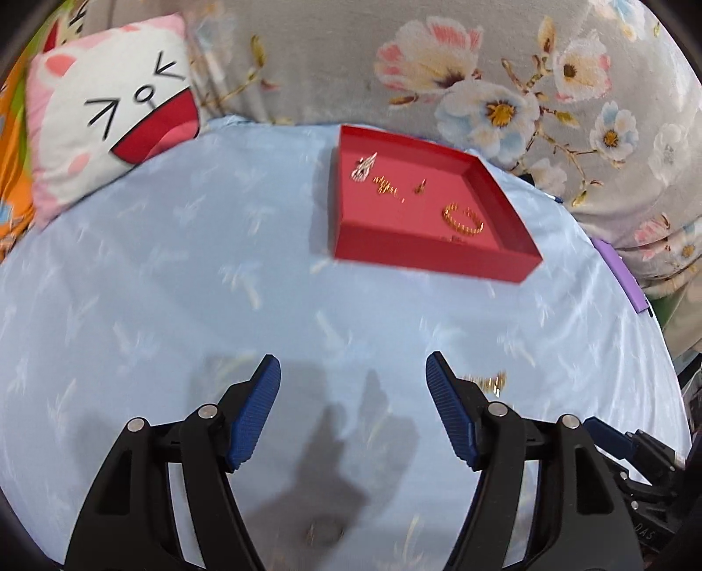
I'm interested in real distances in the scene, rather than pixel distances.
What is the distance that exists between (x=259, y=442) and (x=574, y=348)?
13.63 inches

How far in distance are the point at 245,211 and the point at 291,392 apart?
207 mm

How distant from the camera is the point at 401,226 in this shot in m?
0.307

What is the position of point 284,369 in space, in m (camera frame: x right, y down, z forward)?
(-0.046, 0.057, 0.174)

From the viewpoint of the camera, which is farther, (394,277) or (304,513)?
(394,277)

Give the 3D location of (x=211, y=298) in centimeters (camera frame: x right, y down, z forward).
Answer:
(-11.2, 1.1, 19.6)

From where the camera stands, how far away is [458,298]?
0.254 m

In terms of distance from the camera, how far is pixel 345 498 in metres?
0.124

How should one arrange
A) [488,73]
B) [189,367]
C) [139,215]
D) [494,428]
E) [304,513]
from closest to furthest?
[494,428] < [304,513] < [189,367] < [139,215] < [488,73]

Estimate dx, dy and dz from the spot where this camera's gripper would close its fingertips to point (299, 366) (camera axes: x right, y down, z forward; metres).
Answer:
(-0.035, 0.021, 0.047)

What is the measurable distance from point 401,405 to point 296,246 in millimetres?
172

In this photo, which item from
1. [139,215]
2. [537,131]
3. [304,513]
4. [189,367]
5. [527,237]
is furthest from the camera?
[537,131]

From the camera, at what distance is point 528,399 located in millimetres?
189

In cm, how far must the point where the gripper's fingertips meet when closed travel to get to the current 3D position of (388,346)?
7.9

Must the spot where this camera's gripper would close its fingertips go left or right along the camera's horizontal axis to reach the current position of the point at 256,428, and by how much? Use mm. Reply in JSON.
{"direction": "left", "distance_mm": 32}

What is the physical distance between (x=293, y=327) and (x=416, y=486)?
0.473ft

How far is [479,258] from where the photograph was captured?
0.254 m

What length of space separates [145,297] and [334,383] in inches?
6.77

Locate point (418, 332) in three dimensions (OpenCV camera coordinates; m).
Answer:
(0.056, 0.039, 0.218)

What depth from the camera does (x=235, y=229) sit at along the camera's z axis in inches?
10.07

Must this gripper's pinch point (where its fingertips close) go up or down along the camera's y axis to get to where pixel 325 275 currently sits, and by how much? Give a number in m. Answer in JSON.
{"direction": "up", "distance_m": 0.043}

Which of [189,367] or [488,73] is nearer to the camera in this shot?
[189,367]

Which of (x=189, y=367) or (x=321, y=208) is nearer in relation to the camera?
(x=189, y=367)

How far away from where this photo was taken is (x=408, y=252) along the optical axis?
0.246 metres

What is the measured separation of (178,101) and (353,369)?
0.485m

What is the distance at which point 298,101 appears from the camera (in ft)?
1.409

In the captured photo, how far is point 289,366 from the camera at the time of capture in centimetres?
17.6
